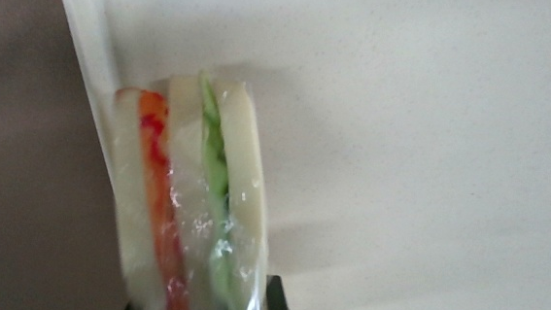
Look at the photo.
whats the distance gripper tips -> the wrapped sandwich seen at (193, 224) 57 mm in a straight line.
